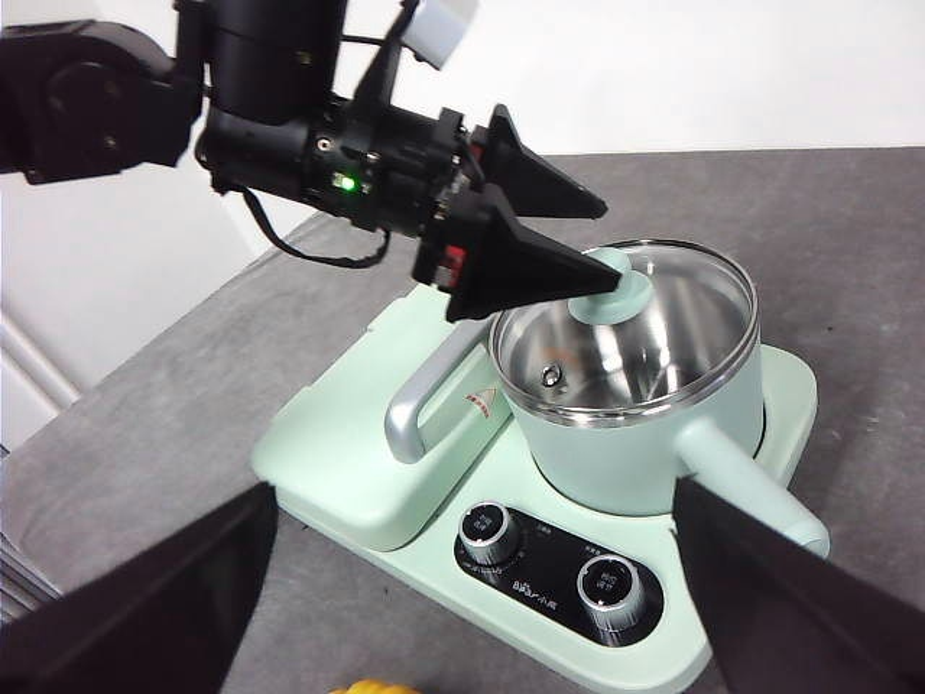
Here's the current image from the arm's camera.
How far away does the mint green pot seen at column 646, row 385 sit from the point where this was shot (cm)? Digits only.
34.9
